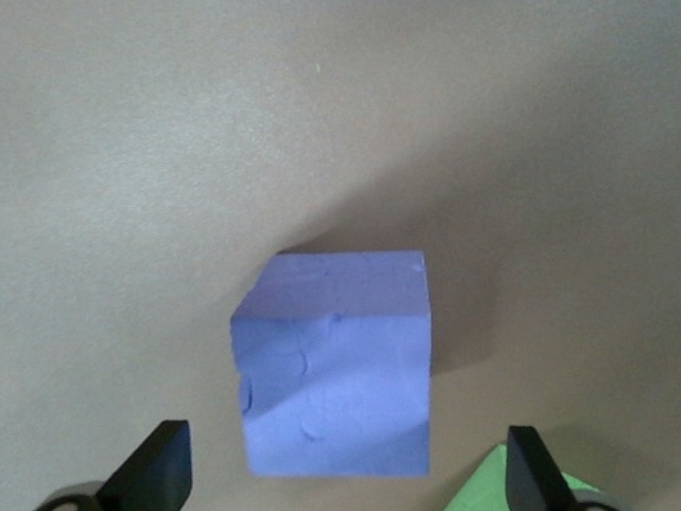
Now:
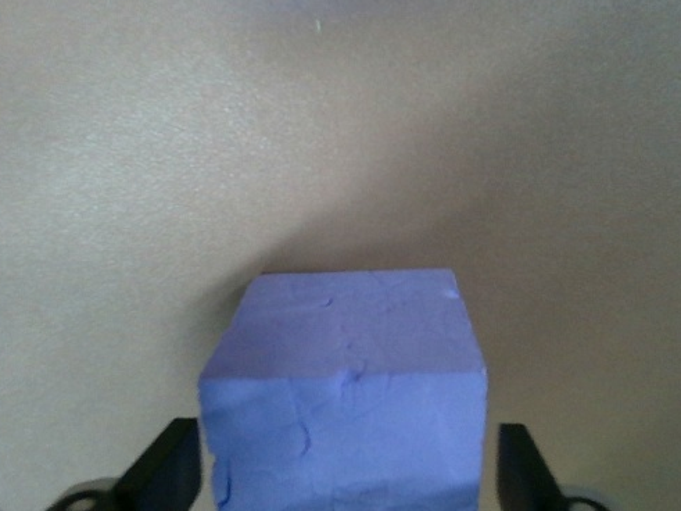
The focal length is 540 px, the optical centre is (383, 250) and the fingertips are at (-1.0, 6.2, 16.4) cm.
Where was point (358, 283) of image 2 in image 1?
[349, 261]
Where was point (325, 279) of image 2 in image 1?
[324, 258]
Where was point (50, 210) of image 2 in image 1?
[118, 205]
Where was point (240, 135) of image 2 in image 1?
[260, 148]
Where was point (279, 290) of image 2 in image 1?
[289, 265]
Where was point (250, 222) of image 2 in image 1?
[267, 214]
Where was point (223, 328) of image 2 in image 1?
[248, 289]
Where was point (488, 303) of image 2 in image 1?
[455, 279]
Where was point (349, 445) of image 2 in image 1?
[334, 368]
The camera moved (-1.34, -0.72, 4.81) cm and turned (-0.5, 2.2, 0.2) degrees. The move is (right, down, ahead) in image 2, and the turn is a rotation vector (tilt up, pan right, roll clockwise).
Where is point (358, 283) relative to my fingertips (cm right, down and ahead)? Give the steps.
Same point in image 1: (349, 261)
Lens distortion: small
Corrected for the turn = (349, 261) rotated by (0.5, -2.2, -0.2) degrees = (328, 256)
Disparity in x = 328 - 358 = -30 px
Pixels from centre = 328 - 383 = -55 px
Depth = (focal length * move right - pixels from centre * move ahead) / disparity = (540 * (-1.34) - (-55) * 4.81) / (-30) = (-723.6 - (-264.55)) / (-30) = -459.05 / (-30) = 15.3 cm
Right of the camera = (x - centre x) * depth / focal length = (358 - 383) * 15.3 / 540 = -0.7 cm
Down from the camera = (y - centre y) * depth / focal length = (283 - 250) * 15.3 / 540 = 0.9 cm
Offset = (right, down, depth) - fingertips = (-0.7, 0.9, 15.3) - (-1.0, 6.2, 16.4) = (0.3, -5.3, -1.1) cm
Would closing now pinch that exact spot? no
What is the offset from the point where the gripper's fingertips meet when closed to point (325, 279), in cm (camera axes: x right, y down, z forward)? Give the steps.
Same point in image 1: (324, 258)
Lens distortion: small
Corrected for the turn = (324, 258) rotated by (0.5, -2.2, -0.2) degrees = (303, 254)
Disparity in y = 254 - 279 = -25 px
Pixels from centre = 254 - 250 = 4 px
Depth = (focal length * move down - pixels from centre * move ahead) / disparity = (540 * (-0.72) - 4 * 4.81) / (-25) = (-388.8 - 19.24) / (-25) = -408.04 / (-25) = 16.3 cm
Right of the camera = (x - centre x) * depth / focal length = (325 - 383) * 16.3 / 540 = -1.8 cm
Down from the camera = (y - centre y) * depth / focal length = (279 - 250) * 16.3 / 540 = 0.9 cm
Offset = (right, down, depth) - fingertips = (-1.8, 0.9, 16.3) - (-1.0, 6.2, 16.4) = (-0.8, -5.3, -0.1) cm
Would closing now pinch that exact spot? no
